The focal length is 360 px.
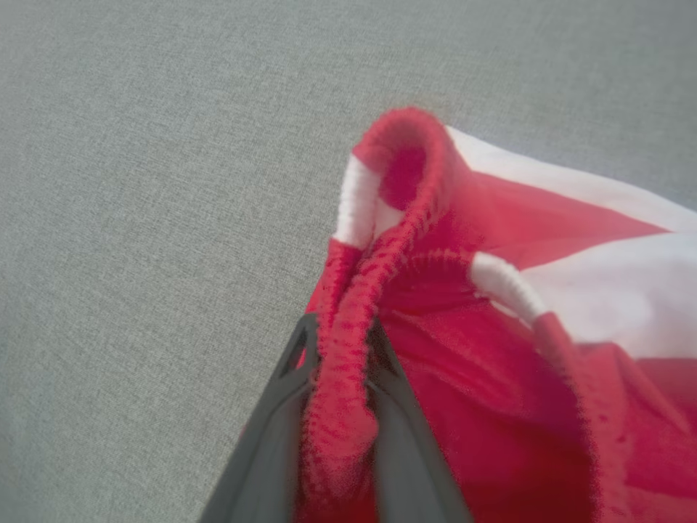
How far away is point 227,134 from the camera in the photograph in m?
0.191

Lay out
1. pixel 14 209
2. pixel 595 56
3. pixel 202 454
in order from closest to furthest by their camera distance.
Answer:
1. pixel 202 454
2. pixel 595 56
3. pixel 14 209

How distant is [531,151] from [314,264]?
0.106 m

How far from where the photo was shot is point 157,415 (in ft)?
0.516

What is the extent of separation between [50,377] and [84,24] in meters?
0.271

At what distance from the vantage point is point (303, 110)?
186 millimetres

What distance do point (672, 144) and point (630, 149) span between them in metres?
0.017

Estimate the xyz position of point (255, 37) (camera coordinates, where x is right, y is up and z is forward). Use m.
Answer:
(-0.057, 0.137, 0.213)

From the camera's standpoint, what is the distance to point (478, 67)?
0.175 meters

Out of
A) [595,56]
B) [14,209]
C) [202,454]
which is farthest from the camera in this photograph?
[14,209]

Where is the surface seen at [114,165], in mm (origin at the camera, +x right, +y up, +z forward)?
(-139, 57, 204)

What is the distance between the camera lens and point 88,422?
0.167 meters

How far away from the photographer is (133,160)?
20.2cm

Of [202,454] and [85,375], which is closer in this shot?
[202,454]

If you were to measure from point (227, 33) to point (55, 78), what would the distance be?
148mm

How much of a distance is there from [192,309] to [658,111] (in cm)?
22.4

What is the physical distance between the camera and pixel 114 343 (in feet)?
0.560

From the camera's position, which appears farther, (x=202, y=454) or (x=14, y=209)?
(x=14, y=209)

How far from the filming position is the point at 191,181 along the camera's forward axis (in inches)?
7.35

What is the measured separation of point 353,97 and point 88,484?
230 mm

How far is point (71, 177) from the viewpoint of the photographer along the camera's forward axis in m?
0.211

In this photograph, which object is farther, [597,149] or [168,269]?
[168,269]

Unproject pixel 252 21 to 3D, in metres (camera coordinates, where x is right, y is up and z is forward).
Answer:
(-0.061, 0.151, 0.220)
